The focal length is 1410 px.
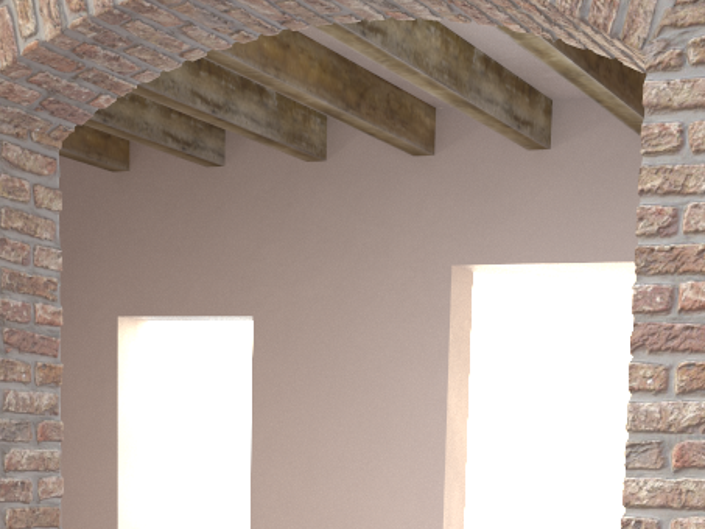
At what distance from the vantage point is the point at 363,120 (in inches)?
232

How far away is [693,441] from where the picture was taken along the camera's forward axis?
283cm

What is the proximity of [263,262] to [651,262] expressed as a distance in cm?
403

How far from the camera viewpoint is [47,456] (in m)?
4.01

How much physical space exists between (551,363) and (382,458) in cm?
301

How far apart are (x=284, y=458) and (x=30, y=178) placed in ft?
9.38

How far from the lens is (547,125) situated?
243 inches

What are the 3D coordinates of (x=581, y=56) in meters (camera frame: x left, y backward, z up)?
(-0.76, -4.96, 0.66)

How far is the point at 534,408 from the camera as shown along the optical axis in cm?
919

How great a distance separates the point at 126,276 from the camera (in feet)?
23.5

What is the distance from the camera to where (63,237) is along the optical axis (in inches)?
291

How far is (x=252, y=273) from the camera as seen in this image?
22.4 ft

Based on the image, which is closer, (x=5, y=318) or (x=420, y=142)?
(x=5, y=318)

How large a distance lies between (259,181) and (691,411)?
13.9ft

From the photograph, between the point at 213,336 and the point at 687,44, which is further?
the point at 213,336

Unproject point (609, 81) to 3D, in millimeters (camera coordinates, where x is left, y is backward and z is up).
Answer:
(-901, -5215, 618)

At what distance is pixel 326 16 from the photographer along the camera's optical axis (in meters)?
3.76

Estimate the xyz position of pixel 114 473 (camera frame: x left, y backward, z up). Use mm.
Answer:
(1183, -7096, -1022)

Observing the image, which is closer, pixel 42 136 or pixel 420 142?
pixel 42 136

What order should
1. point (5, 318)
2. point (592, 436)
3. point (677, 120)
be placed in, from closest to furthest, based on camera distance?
1. point (677, 120)
2. point (5, 318)
3. point (592, 436)

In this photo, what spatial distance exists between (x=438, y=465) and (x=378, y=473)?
0.98 feet

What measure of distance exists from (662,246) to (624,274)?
352cm

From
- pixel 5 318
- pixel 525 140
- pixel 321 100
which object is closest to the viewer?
pixel 5 318
